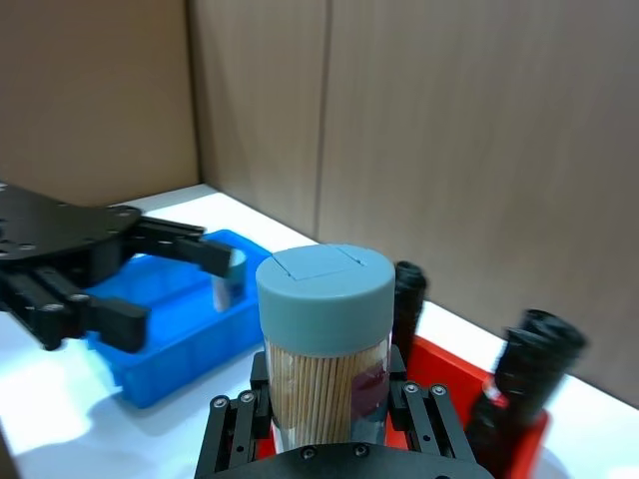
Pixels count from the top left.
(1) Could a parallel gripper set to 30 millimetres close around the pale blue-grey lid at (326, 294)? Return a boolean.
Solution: false
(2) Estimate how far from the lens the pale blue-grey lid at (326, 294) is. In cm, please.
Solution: 11.1 centimetres
